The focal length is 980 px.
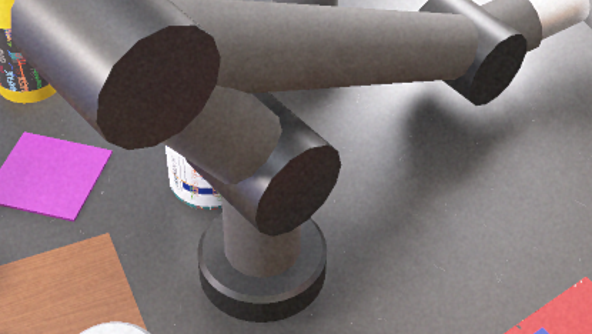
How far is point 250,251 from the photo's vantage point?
76.6cm

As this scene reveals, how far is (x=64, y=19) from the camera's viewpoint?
534 millimetres

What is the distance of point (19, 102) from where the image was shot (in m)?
0.968

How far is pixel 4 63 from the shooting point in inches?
36.75
